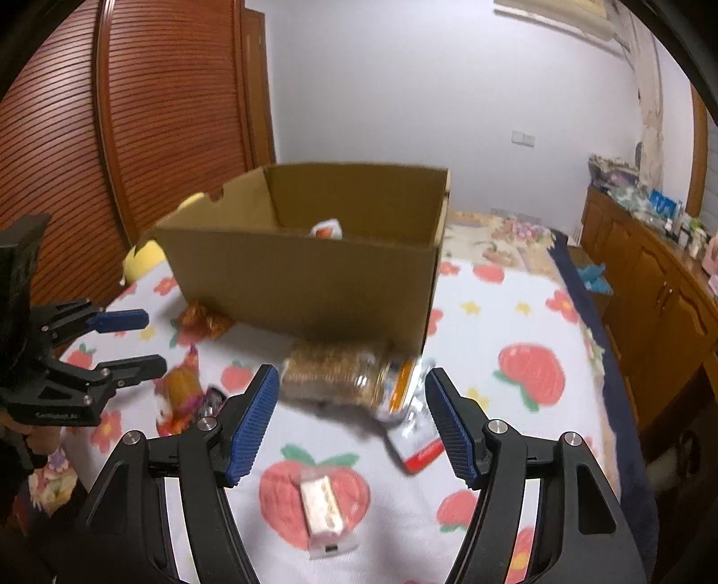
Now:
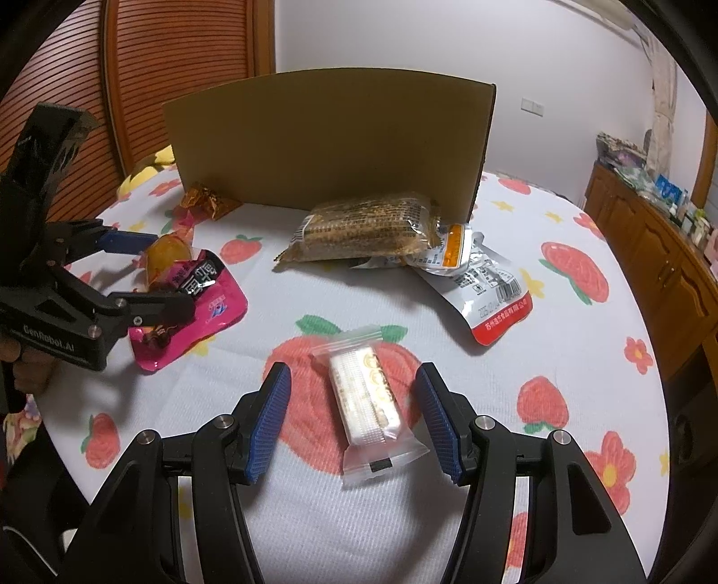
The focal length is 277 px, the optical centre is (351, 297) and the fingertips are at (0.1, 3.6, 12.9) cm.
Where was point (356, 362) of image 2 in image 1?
[316, 488]
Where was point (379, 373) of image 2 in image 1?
[331, 495]
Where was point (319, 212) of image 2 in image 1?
[295, 357]
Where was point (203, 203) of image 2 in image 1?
[202, 322]
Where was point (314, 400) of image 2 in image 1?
[293, 505]
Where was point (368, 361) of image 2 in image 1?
[324, 488]
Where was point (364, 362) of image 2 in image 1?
[321, 488]
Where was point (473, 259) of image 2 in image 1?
[414, 401]
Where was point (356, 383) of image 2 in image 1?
[316, 500]
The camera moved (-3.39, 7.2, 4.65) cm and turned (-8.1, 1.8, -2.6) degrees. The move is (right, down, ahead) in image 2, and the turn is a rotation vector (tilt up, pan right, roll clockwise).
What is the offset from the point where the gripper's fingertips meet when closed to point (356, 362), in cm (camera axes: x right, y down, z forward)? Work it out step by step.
Match in image 1: (316, 488)
Lens distortion: too large to triangulate
Estimated depth ≈ 11.4 cm
Right of the camera = (x − centre x) × depth ÷ focal length = (356 − 351) × 11.4 ÷ 277 = 0.2 cm
Down from the camera = (y − centre y) × depth ÷ focal length = (362 − 297) × 11.4 ÷ 277 = 2.7 cm
From the fingertips = (right, down, depth) − fingertips = (0.2, 2.7, 11.4) − (0.1, 3.6, 12.9) = (0.1, -0.9, -1.5) cm
Is that point where the fingertips would close? maybe
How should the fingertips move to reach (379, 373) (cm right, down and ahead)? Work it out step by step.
Match in image 1: (331, 495)
Lens distortion: too large to triangulate
Estimated depth ≈ 11.1 cm
Right of the camera = (x − centre x) × depth ÷ focal length = (379 − 351) × 11.1 ÷ 277 = 1.1 cm
Down from the camera = (y − centre y) × depth ÷ focal length = (373 − 297) × 11.1 ÷ 277 = 3.0 cm
From the fingertips = (right, down, depth) − fingertips = (1.1, 3.0, 11.1) − (0.1, 3.6, 12.9) = (1.0, -0.6, -1.8) cm
Is that point where the fingertips would close? yes
